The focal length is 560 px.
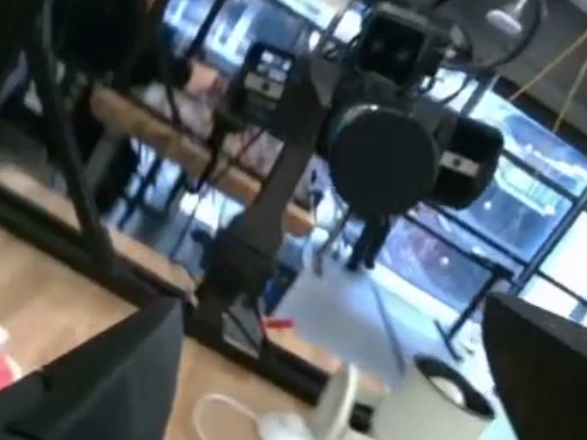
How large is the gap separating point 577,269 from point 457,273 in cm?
99.4

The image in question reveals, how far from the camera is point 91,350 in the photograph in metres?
0.081

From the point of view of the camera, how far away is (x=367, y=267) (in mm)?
4638

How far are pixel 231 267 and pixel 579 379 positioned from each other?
0.633m

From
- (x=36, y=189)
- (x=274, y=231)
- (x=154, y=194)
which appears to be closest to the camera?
(x=274, y=231)

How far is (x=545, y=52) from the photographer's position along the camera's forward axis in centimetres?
420.0

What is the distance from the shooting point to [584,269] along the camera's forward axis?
459.8 centimetres

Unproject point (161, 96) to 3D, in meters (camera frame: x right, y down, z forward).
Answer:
(-0.446, -0.416, 1.888)

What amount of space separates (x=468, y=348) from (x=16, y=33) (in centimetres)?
431.9

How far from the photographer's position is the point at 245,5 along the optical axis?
12.439 ft

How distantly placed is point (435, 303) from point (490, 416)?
13.771ft

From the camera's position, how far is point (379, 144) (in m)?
0.242

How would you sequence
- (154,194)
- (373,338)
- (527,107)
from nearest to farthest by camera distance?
(154,194)
(373,338)
(527,107)

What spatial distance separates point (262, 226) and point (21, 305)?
10.91 inches

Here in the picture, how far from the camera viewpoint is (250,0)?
3.784m

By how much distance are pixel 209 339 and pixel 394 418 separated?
24.2 cm

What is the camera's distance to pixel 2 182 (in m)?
0.736

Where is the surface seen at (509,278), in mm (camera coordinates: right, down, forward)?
(1783, 481, 4598)

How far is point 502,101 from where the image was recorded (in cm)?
430.4

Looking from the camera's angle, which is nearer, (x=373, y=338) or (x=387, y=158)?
(x=387, y=158)

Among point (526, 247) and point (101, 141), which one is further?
point (526, 247)

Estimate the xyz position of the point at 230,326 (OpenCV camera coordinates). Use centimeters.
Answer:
(-8.0, 13.3, 70.0)

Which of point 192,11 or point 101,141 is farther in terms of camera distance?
point 192,11
